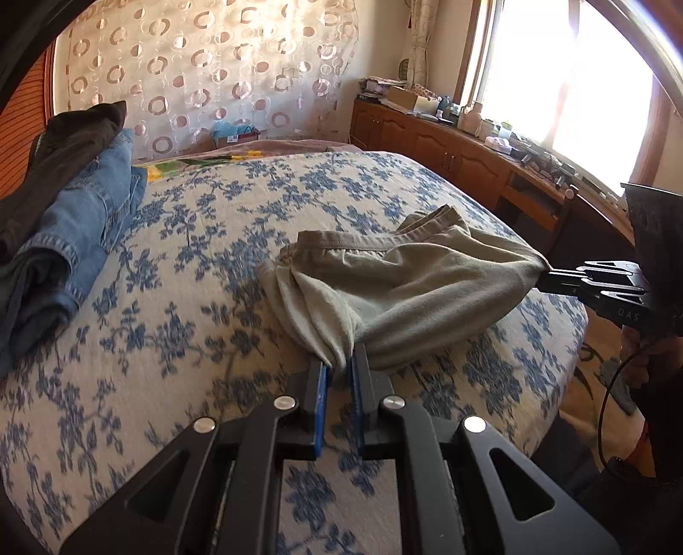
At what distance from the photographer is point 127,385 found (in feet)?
0.380

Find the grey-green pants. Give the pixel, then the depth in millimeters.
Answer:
[410,290], 160 millimeters

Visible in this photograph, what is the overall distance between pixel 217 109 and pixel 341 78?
98.8 cm

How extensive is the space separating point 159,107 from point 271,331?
6.561ft

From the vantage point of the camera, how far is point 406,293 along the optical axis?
161mm

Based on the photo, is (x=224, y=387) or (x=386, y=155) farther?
(x=386, y=155)

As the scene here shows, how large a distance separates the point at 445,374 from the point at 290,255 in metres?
0.135

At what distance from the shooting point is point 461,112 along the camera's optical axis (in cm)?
135.9

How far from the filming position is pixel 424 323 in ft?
0.452

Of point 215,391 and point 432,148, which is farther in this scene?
point 432,148

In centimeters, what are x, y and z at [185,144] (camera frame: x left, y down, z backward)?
(112.5, -101.5, -147.6)

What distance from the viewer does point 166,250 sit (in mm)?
203

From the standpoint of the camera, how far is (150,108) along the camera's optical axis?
1.136m

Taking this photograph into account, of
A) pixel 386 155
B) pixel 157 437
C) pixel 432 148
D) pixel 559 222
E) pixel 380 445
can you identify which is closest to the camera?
pixel 380 445

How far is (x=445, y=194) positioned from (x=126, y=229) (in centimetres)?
44.0

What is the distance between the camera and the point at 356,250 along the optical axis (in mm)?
175

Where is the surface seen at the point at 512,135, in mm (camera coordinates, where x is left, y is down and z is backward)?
(-1081, -929, -1186)

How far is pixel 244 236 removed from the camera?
231 millimetres

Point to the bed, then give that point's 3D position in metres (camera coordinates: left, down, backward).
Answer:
(205,325), at (0.090, 0.028, -0.159)
